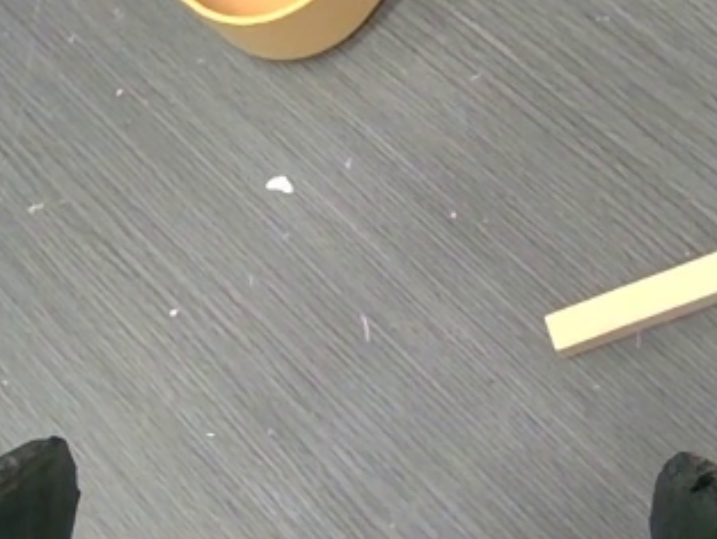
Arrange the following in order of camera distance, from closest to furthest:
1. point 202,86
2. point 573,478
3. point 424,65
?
1. point 573,478
2. point 424,65
3. point 202,86

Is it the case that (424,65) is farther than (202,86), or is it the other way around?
(202,86)

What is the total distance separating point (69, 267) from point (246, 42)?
114 mm

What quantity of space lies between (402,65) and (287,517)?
170mm

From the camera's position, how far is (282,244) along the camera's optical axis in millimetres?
373

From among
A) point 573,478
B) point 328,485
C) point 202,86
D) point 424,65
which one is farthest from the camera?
point 202,86

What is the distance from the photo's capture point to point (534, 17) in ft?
1.187

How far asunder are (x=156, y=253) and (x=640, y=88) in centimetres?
18.9

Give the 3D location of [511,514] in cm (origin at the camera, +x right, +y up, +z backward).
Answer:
(5.2, -8.3, -32.8)

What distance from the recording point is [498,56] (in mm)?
363

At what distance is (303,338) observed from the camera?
0.362m

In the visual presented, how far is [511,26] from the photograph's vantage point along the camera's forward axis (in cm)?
36.4

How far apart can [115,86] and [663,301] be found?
23.4 centimetres

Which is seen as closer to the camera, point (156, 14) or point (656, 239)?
point (656, 239)

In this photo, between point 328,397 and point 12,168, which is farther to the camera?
point 12,168

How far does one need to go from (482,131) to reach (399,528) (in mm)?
143

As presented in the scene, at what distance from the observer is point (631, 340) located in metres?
0.328

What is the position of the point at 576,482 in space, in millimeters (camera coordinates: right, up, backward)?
(73, -71, -324)

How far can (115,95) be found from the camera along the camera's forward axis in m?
0.408

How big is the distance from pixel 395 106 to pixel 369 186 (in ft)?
0.103

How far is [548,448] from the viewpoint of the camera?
328 mm

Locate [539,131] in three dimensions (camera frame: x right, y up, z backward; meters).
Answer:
(0.064, 0.048, -0.353)

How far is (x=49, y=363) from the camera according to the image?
392mm
